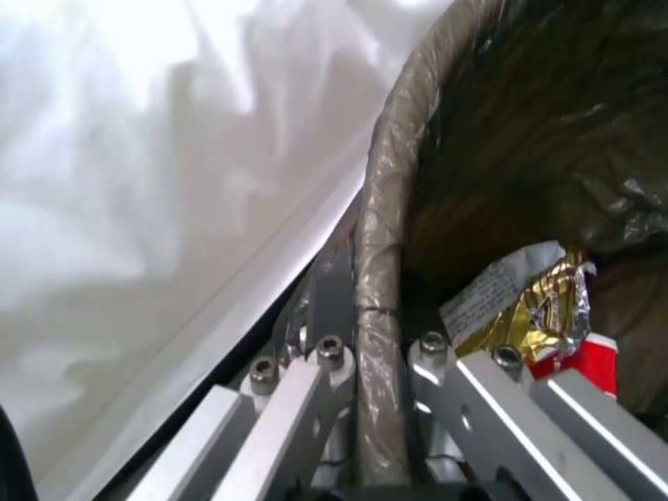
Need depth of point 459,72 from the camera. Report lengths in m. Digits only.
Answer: 0.123
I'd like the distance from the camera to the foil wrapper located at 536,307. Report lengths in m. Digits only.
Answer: 0.209
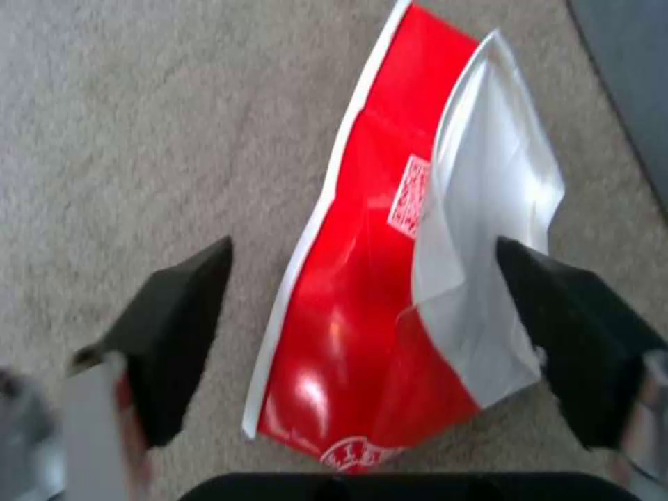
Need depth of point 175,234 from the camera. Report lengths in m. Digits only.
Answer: 0.156
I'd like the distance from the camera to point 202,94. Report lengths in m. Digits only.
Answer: 0.173
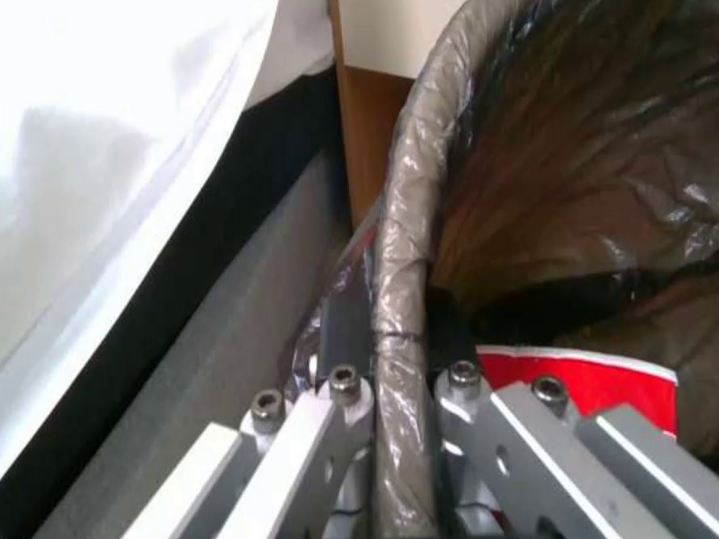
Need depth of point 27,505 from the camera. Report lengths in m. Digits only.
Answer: 0.282
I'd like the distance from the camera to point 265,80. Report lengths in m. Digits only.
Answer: 0.426
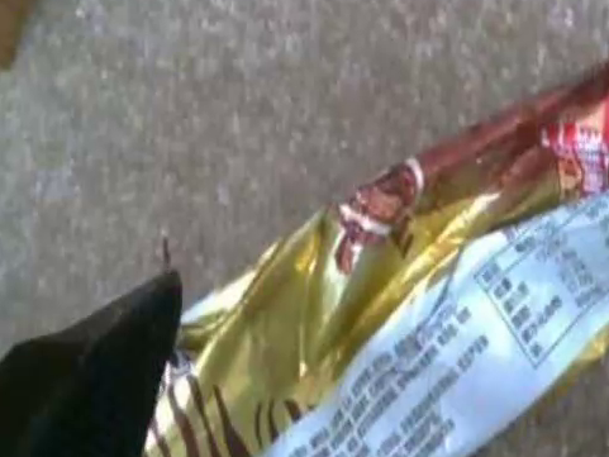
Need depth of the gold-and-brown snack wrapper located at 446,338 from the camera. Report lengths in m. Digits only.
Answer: 0.142
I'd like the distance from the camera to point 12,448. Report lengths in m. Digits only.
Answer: 0.079
